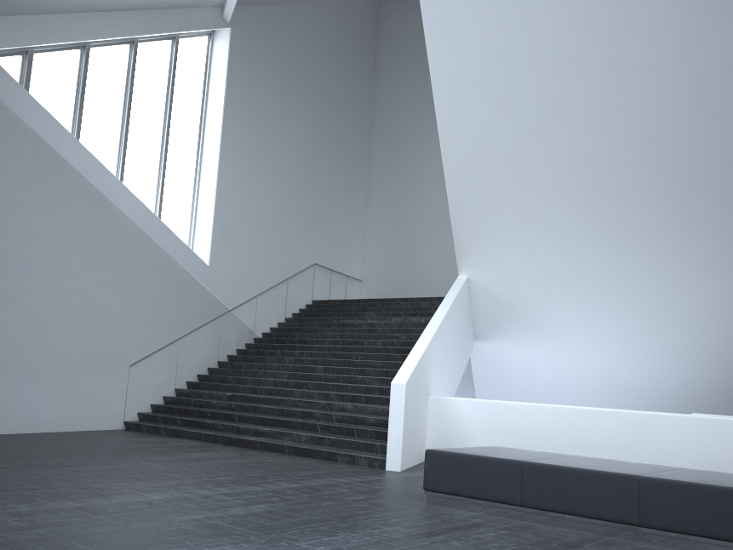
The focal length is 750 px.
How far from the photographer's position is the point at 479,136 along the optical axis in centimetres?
1342

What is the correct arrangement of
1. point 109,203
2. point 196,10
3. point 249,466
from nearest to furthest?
point 249,466 < point 109,203 < point 196,10

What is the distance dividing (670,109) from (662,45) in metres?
0.98

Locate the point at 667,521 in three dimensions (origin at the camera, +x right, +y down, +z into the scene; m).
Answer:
(2.57, 2.11, 6.35)

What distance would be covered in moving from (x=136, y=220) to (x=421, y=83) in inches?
505

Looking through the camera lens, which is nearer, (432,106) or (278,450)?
(278,450)

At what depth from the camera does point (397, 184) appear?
2522cm

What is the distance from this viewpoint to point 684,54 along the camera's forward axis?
392 inches

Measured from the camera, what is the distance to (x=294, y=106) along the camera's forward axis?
2139 centimetres

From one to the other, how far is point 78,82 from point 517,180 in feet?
28.3

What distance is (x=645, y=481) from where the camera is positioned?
6.52 m

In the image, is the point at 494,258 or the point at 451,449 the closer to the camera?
the point at 451,449

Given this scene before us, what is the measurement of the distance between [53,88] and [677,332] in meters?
12.4

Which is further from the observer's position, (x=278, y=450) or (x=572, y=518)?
(x=278, y=450)

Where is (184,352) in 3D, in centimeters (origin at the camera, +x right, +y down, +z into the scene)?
(-406, 172, 1689)

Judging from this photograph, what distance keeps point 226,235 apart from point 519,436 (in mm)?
9616

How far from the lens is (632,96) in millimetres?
10895

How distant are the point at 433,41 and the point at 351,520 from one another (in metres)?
8.54

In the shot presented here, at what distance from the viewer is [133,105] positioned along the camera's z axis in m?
16.3

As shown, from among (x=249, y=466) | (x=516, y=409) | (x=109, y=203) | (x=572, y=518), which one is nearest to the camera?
(x=572, y=518)

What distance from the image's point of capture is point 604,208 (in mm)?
12704

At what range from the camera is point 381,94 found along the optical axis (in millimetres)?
26291

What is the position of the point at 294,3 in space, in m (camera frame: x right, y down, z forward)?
(-2.00, -7.60, 21.43)
